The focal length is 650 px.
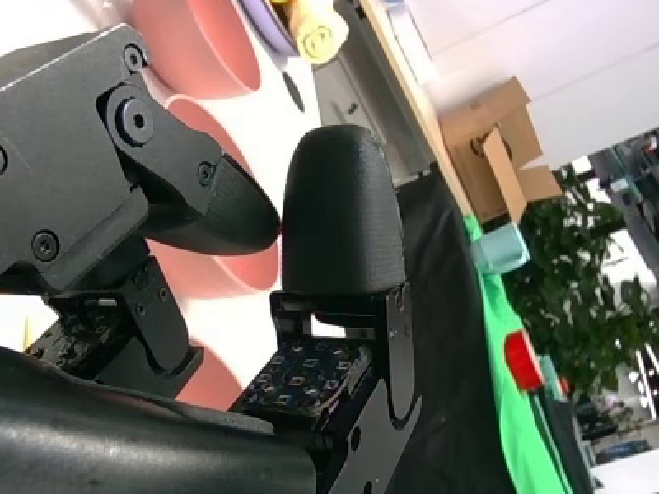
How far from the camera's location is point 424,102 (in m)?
2.165

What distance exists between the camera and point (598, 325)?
3.760 meters

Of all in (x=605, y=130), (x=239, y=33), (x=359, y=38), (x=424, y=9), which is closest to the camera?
(x=239, y=33)

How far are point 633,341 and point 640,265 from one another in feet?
3.592

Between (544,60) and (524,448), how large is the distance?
5.790ft

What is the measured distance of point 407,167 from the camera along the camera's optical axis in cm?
220.7

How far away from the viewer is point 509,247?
112.7 centimetres

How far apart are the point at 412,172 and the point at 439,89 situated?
0.347m

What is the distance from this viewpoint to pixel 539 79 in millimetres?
2353

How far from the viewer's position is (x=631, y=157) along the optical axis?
461.3 centimetres

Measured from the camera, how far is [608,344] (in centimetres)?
376.3

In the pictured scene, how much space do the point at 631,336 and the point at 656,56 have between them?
1993mm

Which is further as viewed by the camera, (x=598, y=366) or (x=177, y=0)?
(x=598, y=366)

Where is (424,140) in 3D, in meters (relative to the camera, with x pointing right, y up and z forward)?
(0.308, 0.342, 2.155)

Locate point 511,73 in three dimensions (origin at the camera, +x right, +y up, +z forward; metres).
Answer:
(0.638, 0.606, 2.332)

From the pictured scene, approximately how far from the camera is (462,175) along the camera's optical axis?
7.507ft

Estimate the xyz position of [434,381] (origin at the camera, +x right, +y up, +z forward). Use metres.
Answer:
(0.161, -0.207, 0.988)

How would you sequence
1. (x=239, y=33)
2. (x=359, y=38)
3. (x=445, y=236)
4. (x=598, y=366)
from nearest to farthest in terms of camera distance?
(x=239, y=33)
(x=445, y=236)
(x=359, y=38)
(x=598, y=366)

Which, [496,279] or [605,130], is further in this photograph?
[605,130]

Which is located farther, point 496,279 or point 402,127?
point 402,127

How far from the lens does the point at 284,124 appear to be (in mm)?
745

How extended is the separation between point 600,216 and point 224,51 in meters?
3.845

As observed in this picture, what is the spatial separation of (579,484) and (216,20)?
1111mm
